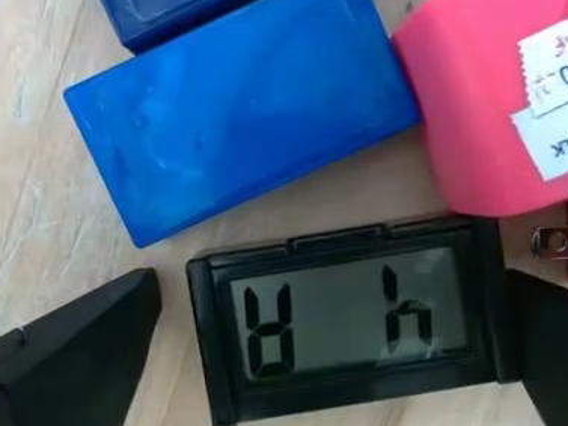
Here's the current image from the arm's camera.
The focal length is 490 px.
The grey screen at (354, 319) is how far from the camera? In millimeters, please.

92 millimeters.

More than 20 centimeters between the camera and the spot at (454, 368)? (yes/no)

No

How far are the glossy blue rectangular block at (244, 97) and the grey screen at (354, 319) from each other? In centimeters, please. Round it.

5 centimeters or so.

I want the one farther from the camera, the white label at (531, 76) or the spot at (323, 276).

The spot at (323, 276) is more distant.

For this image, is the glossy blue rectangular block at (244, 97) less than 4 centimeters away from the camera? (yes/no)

No

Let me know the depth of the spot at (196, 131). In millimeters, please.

Maybe 87 millimeters.

